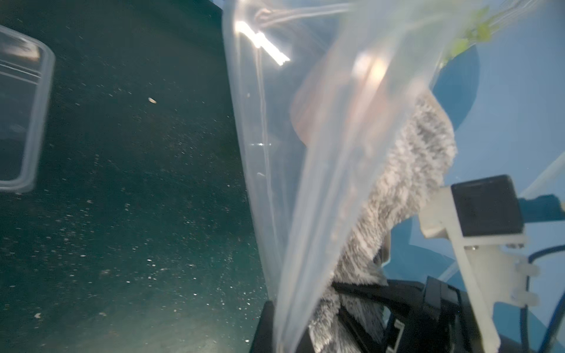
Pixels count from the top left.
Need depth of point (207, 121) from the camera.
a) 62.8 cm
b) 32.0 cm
b)
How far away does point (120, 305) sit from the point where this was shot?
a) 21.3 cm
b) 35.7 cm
a)
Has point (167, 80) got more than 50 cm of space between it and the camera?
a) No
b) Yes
a)
